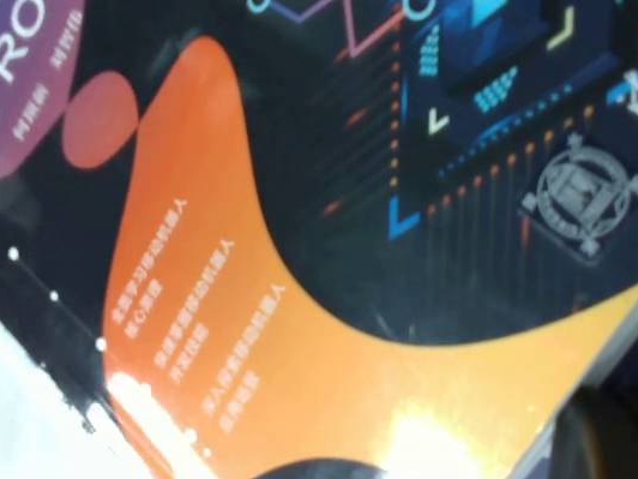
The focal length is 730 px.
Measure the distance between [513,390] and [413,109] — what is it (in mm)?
48

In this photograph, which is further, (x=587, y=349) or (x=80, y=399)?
(x=80, y=399)

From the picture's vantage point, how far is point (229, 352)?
14.2 cm

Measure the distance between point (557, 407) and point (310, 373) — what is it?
1.72 inches

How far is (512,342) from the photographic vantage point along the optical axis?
11.5 centimetres

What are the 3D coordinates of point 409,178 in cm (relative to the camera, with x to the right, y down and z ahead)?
(1.5, -1.0, 11.9)

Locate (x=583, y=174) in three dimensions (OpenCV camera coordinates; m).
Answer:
(0.039, -0.009, 0.107)

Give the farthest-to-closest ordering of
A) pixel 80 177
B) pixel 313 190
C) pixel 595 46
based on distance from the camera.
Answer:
pixel 80 177 → pixel 313 190 → pixel 595 46

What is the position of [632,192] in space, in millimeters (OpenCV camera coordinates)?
(45, -7, 104)

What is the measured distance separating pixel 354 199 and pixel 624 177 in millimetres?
43

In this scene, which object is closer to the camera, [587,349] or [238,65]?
[587,349]

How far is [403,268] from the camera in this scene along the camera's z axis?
0.399ft

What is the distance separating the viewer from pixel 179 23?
13.9cm

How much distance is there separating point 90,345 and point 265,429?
0.159 feet

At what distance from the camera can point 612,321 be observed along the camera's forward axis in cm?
10.8

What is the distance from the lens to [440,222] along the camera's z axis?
11.8 cm

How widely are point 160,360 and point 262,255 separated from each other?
0.036 metres

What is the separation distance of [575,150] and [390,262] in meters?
0.034

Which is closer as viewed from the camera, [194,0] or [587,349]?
[587,349]

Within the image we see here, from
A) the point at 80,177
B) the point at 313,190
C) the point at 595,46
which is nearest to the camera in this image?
the point at 595,46

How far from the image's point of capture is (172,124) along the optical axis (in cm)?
14.3

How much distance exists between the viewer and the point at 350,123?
123 millimetres

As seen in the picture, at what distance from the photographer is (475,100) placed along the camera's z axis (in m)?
0.113
